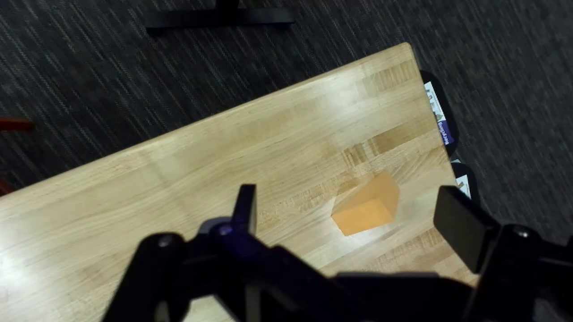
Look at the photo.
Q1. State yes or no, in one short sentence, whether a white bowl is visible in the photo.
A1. No, there is no white bowl visible.

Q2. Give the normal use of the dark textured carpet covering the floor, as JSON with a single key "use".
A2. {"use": "covering a floor"}

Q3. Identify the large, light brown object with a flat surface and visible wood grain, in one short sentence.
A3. It is a wooden table.

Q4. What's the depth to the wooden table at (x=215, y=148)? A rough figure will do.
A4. 41 centimeters from the camera.

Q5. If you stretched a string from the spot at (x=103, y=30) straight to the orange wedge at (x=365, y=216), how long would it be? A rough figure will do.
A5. I'd say 124 centimeters.

